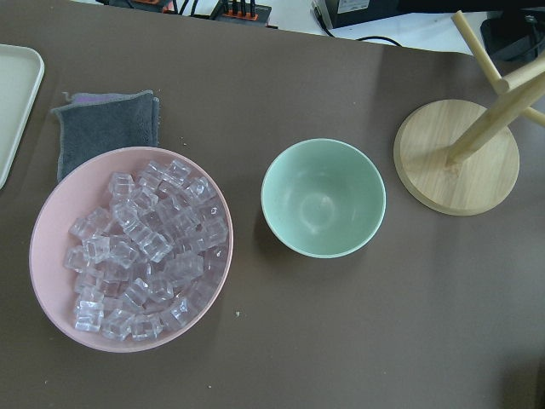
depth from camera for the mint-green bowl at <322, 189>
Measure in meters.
Relative to the camera, the mint-green bowl at <322, 189> sits at a depth of 0.473 metres.
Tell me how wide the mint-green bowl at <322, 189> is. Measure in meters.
The breadth of the mint-green bowl at <322, 189> is about 0.133 metres.
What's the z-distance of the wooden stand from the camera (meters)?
The wooden stand has a depth from the camera of 0.461 metres.
